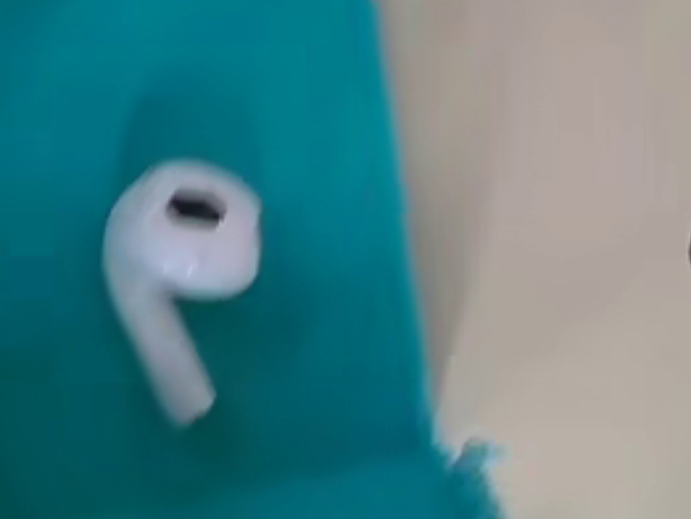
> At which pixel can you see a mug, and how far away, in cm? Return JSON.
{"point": null, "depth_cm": null}
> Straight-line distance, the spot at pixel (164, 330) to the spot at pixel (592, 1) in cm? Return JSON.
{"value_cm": 8.9}
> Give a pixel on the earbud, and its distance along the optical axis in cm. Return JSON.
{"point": [175, 275], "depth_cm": 14.7}
